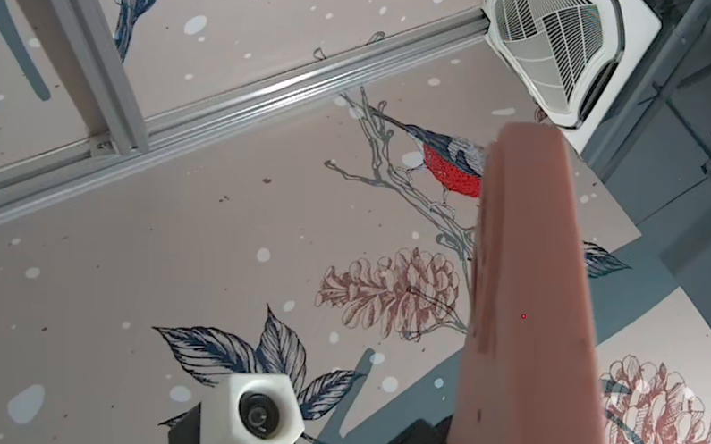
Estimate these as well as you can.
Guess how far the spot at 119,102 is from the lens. ~738 mm
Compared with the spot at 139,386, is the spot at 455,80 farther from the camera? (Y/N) Y
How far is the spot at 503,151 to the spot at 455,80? ~861 mm
